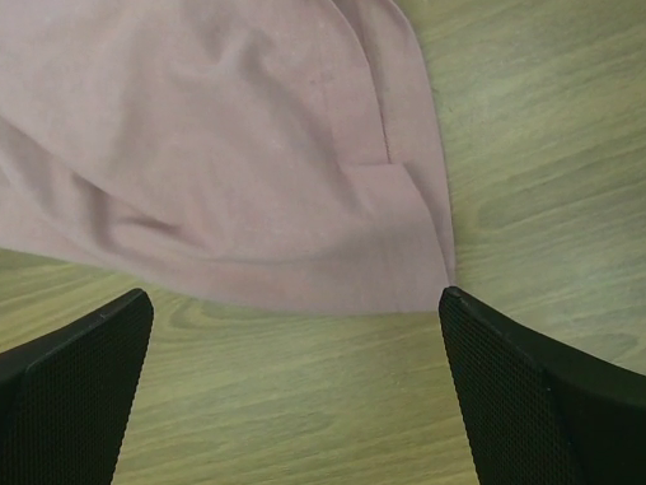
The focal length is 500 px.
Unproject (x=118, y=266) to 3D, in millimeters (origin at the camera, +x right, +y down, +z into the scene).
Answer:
(-116, 14, 280)

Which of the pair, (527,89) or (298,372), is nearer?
(527,89)

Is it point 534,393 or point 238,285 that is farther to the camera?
point 238,285

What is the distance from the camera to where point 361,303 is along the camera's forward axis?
0.840 ft

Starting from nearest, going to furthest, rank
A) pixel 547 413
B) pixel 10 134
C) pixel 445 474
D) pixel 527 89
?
pixel 547 413 → pixel 527 89 → pixel 445 474 → pixel 10 134

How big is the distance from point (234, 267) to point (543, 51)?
183 millimetres

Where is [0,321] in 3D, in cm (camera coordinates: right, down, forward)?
(-19.9, 4.9, 30.1)

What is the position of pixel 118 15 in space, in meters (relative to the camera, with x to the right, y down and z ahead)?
(-0.110, -0.122, 0.262)

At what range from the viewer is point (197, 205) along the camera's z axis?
267 mm

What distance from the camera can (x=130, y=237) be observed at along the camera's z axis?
10.91 inches

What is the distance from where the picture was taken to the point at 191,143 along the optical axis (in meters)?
0.263

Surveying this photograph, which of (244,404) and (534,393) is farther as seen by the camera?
(244,404)

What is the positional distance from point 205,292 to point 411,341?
0.370 ft

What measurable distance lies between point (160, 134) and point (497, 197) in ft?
0.579

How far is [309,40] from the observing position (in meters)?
0.245

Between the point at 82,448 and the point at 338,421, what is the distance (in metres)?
0.180

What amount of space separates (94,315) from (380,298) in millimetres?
158

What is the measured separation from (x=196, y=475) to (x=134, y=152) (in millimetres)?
187

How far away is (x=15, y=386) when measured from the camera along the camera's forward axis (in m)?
0.082

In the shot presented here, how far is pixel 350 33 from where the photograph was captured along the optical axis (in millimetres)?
241

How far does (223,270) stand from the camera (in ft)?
0.882

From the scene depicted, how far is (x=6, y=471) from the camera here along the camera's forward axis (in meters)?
0.080

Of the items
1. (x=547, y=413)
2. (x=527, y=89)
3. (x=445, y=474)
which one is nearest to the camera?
(x=547, y=413)
